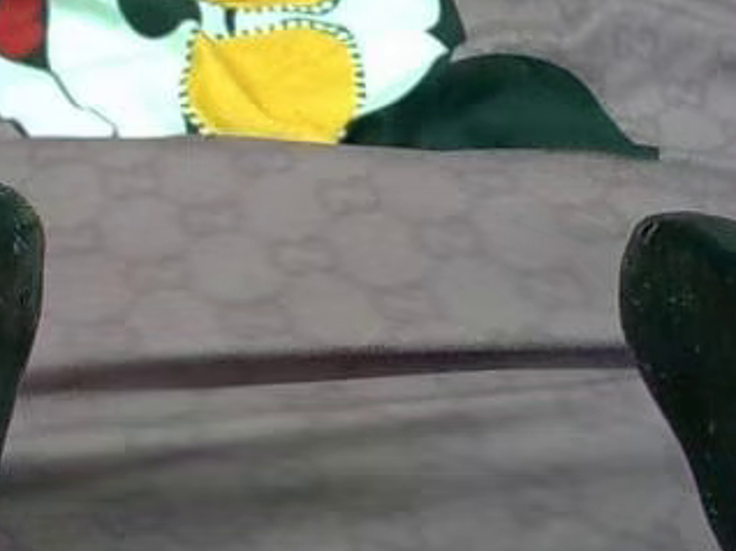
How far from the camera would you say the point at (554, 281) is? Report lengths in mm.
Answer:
Approximately 244 mm.
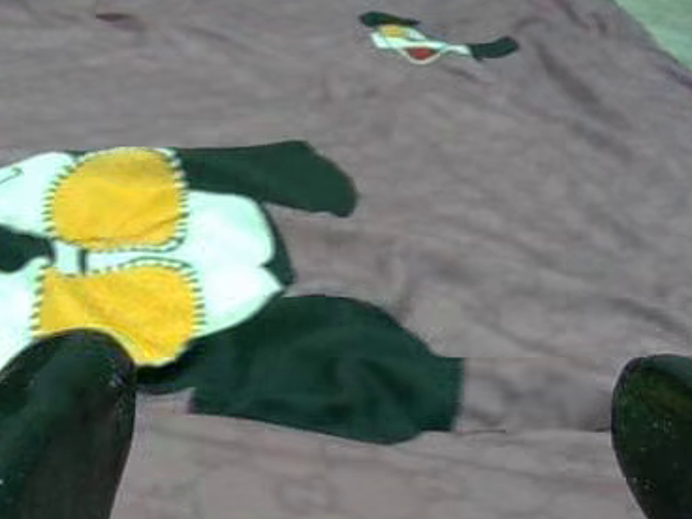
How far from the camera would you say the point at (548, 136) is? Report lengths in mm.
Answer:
Approximately 513 mm.
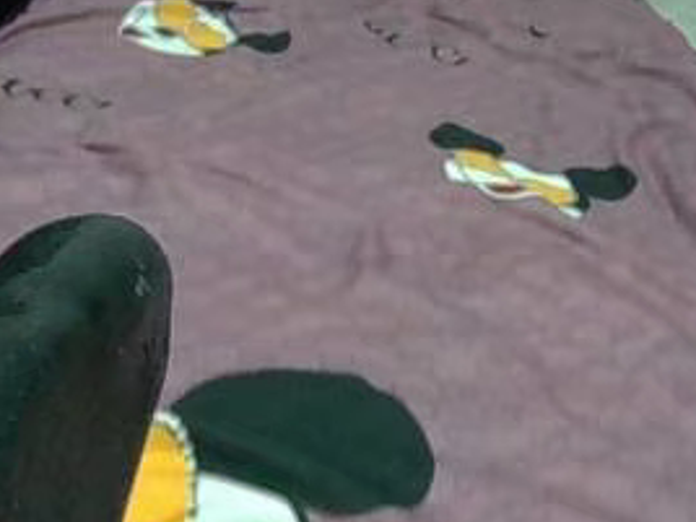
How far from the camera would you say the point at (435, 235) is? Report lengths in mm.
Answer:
Approximately 585 mm.
